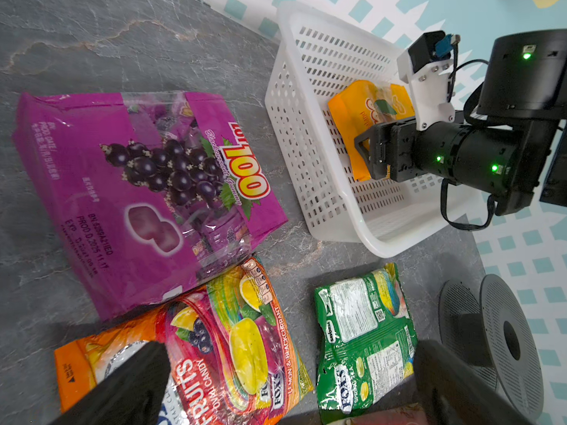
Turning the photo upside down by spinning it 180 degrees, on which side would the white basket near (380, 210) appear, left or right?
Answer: Left
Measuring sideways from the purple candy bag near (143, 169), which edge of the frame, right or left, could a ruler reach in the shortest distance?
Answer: Left
